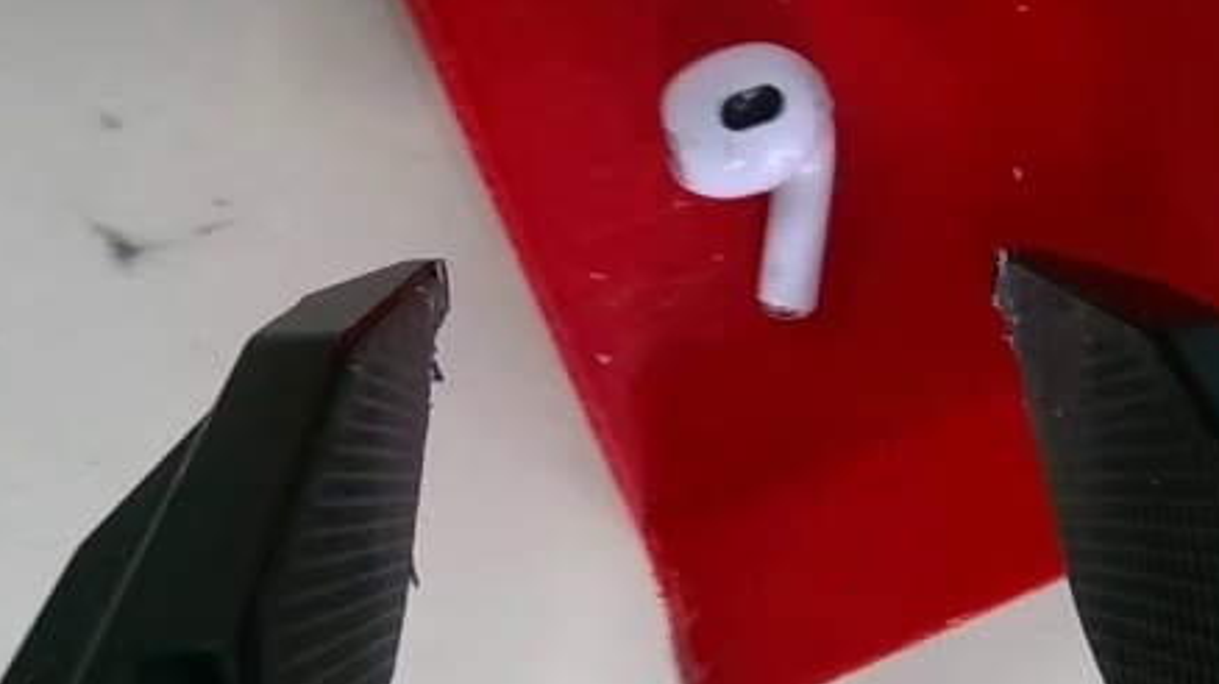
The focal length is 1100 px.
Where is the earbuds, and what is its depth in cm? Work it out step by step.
Location: (755, 154)
Edge pixels: (733, 49), (790, 318)
Size in the image = √((790 − 733)² + (318 − 49)²) = 275 px
Physical size ≈ 3.8 cm
Distance from the camera = focal length × physical size / size in the image = 1100 × 3.8 / 275 = 15.2 cm
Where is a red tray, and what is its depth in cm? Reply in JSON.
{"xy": [961, 31], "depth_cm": 15.9}
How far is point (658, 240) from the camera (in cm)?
15.5
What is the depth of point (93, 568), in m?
0.065
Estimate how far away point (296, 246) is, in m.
0.154
